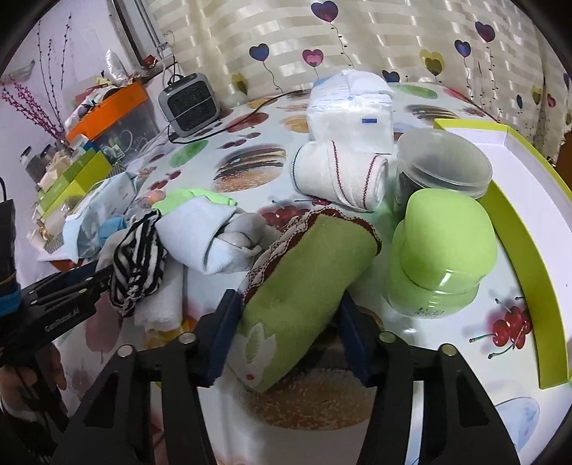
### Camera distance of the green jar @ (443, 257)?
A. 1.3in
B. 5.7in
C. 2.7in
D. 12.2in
C.

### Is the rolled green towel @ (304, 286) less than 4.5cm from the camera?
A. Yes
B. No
B.

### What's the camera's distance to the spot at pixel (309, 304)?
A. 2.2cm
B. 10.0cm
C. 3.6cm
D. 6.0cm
B.

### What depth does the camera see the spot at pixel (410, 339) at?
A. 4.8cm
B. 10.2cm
B.

